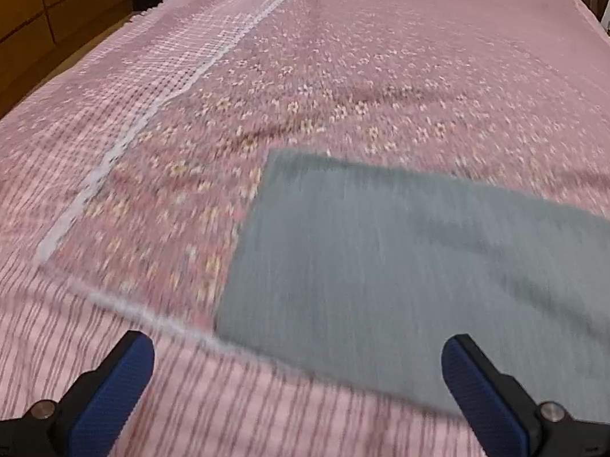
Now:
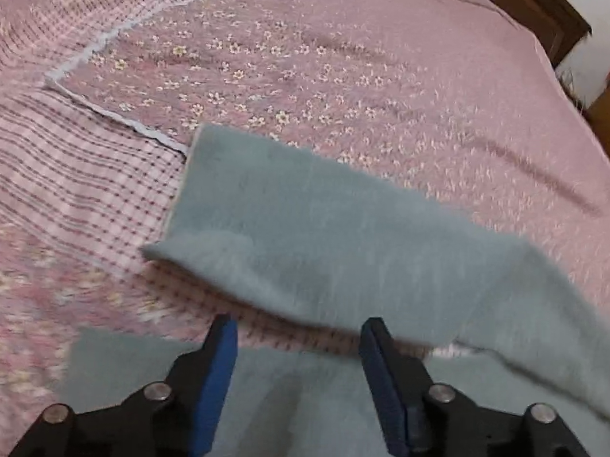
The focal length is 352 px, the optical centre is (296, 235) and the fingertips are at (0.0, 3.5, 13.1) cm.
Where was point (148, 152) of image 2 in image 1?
[164, 349]
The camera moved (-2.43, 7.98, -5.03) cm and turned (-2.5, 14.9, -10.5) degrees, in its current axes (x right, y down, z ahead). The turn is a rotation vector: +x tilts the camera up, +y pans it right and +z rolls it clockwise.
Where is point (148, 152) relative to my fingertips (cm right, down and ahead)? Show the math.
Same point in image 1: (164, 349)
Lens distortion: too large to triangulate
Estimated depth ~ 18.6 cm
Right of the camera ~ -8.5 cm
Down from the camera ~ -4.8 cm
Offset = (right, down, depth) - fingertips = (-8.5, -4.8, 18.6) - (0.0, 3.5, 13.1) = (-8.5, -8.3, 5.5) cm
If I closed now, would that point be between the fingertips? no
